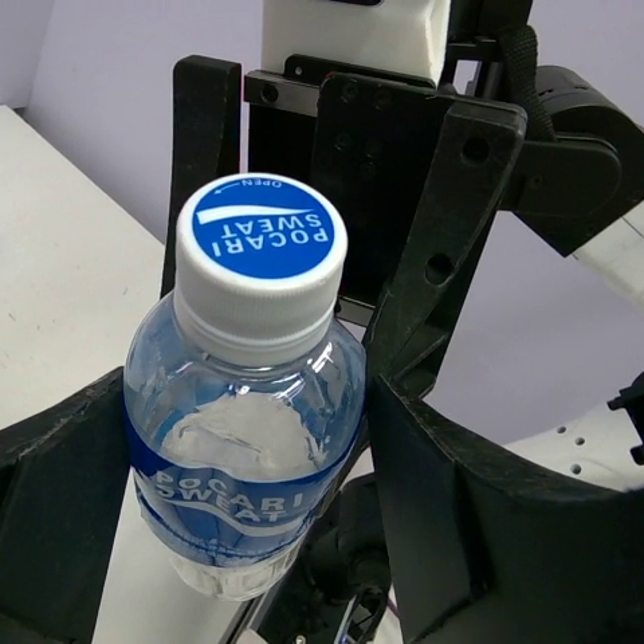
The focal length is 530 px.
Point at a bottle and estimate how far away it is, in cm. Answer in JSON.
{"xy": [243, 379], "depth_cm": 10.8}
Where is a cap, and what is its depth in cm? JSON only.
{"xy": [262, 240], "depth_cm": 9.5}
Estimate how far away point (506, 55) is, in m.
0.20
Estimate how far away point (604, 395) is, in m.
0.64
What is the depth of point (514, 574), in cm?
6.0
